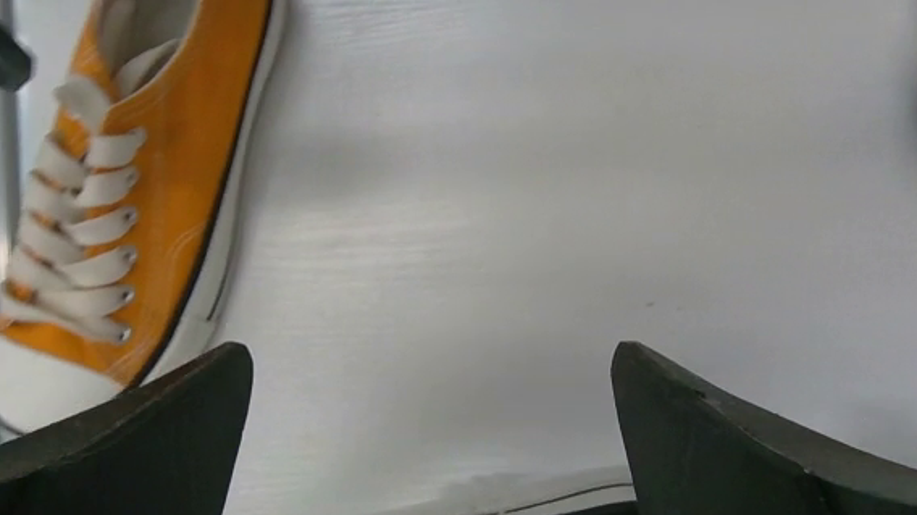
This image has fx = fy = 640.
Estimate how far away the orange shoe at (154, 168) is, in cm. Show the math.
Real span ≈ 7.8 cm
Endpoints: (44, 141), (239, 189)
Apparent span = √((239 - 44)² + (189 - 141)²) = 201 px
Distance from the camera = focal length · real span / apparent span = 640 · 7.8 / 201 = 24.8 cm
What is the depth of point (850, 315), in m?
0.29
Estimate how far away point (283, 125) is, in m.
0.30
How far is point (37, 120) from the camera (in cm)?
31.3
